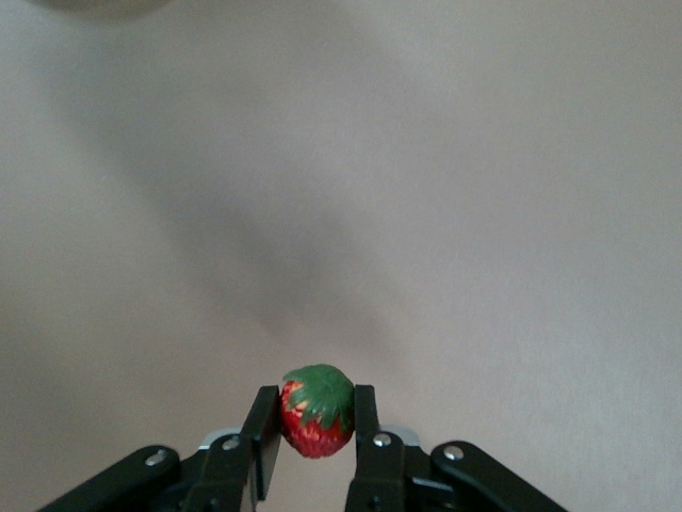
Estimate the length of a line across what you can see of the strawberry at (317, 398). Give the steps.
True span ≈ 3.2 cm
Endpoints: (317, 365), (317, 458)
Apparent span = 458 − 365 = 93 px
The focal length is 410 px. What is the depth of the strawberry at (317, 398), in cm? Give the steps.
Distance from the camera = focal length × true span / apparent span = 410 × 3.2 / 93 = 14.1 cm
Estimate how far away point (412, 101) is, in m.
0.26
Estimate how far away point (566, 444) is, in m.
0.23
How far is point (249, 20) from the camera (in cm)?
28.0
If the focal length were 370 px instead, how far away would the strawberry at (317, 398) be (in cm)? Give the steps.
Distance from the camera = focal length × true span / apparent span = 370 × 3.2 / 93 = 12.7 cm
